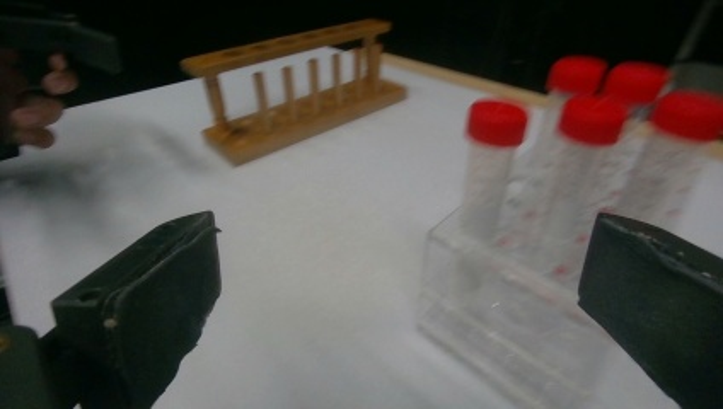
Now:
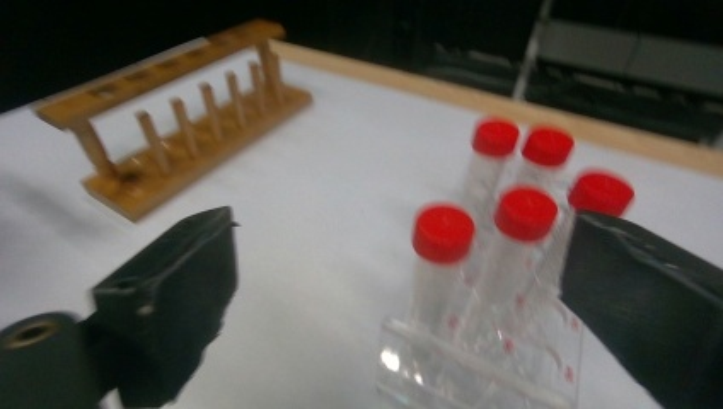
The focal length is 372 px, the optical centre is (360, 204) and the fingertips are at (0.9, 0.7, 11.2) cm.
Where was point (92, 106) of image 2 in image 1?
[222, 64]
